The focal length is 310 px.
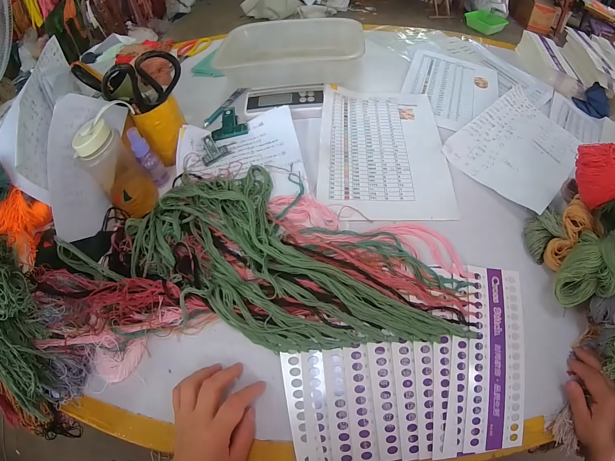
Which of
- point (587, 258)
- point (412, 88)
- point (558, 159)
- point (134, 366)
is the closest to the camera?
point (587, 258)

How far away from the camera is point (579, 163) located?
28.2 cm

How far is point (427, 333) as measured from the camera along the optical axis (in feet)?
1.085

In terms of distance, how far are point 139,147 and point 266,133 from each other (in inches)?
8.57

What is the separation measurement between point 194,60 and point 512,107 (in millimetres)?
781

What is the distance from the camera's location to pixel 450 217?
1.362 feet

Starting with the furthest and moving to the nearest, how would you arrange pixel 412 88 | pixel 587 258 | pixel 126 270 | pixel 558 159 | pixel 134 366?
pixel 412 88, pixel 558 159, pixel 126 270, pixel 134 366, pixel 587 258

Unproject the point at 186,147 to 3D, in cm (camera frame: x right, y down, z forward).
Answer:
(-21.1, -14.1, 50.0)

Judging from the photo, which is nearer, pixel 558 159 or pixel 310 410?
pixel 310 410

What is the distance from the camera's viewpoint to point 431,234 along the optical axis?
1.316 feet

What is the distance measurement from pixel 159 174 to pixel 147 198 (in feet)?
0.158

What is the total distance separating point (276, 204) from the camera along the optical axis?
1.430 feet

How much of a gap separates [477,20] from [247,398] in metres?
3.142

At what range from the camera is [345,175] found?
1.531 feet

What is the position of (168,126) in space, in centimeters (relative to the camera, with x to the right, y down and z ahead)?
(-23.2, -16.6, 45.7)

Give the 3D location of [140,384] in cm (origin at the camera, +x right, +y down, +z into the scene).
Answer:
(-22.4, 20.0, 33.2)

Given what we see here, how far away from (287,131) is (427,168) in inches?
9.35

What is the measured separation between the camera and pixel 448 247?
1.277ft

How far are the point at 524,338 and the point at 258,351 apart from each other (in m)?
0.338

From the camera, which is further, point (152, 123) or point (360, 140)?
point (360, 140)

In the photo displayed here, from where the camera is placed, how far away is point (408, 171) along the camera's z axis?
0.461 meters

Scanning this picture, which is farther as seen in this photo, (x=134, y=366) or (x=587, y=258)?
(x=134, y=366)

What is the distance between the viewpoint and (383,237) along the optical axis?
40.3 centimetres
